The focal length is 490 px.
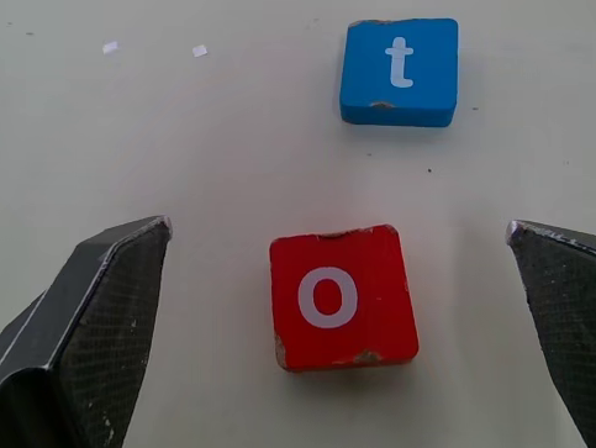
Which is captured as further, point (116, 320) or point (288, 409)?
point (288, 409)

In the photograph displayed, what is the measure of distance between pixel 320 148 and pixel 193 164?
0.037 meters

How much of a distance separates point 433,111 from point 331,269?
0.174 feet

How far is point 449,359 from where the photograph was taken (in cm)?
11.0

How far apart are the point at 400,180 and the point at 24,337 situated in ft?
0.323

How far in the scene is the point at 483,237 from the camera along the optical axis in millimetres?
121

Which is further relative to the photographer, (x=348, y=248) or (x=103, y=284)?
(x=348, y=248)

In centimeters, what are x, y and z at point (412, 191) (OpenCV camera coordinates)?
(3.0, -0.8, 13.0)

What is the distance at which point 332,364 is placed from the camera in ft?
0.329

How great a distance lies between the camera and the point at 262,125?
0.143 metres

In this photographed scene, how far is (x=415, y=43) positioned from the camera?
0.447 feet

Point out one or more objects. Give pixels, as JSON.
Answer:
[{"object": "pale counter", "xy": [57, 59]}]

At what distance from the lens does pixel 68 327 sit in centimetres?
6.0

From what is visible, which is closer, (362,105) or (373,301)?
(373,301)

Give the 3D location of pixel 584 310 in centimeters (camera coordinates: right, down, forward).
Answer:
(4.4, 1.3, 7.9)

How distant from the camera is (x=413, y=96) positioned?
13.0cm

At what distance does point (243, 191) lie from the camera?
13.4cm
